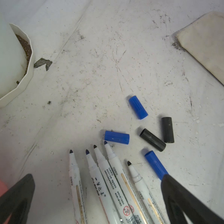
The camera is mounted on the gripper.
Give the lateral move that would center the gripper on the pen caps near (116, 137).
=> Right: 0.027 m
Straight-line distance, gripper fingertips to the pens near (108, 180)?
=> Approximately 0.071 m
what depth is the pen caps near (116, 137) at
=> Approximately 0.175 m
